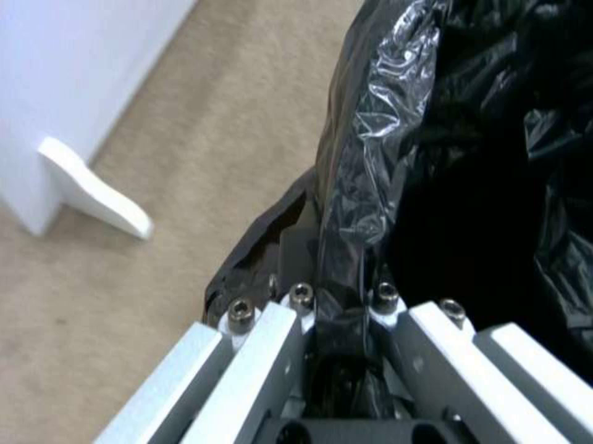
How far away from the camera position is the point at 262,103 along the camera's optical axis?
0.662 meters

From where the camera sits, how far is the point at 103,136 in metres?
0.500

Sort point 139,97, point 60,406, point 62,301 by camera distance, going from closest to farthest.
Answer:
point 60,406
point 62,301
point 139,97

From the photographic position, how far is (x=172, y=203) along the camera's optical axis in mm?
526

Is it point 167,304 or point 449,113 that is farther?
point 167,304

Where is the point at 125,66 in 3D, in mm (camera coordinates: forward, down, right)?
(513, -199, -298)

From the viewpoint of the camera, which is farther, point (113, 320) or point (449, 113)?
point (113, 320)

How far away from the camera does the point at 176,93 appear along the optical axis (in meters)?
0.626

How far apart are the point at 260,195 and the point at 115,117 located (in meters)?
0.271

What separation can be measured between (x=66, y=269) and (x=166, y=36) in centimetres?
39.4

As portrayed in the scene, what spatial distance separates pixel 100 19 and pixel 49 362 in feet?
1.213

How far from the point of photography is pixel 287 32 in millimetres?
782

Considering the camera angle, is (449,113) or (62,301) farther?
(62,301)

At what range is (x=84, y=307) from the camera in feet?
1.431

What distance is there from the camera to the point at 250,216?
21.43 inches

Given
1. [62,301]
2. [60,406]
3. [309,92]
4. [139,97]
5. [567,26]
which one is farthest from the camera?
[309,92]

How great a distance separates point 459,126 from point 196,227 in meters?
0.435

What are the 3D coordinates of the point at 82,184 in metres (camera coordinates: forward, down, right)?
(0.423, -0.039, -0.307)

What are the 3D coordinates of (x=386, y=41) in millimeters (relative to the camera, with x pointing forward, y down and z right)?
(117, -53, 35)

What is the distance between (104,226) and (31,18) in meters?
0.234

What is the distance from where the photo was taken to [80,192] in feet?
1.427

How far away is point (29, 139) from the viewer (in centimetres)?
36.5

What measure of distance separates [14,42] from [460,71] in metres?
0.435
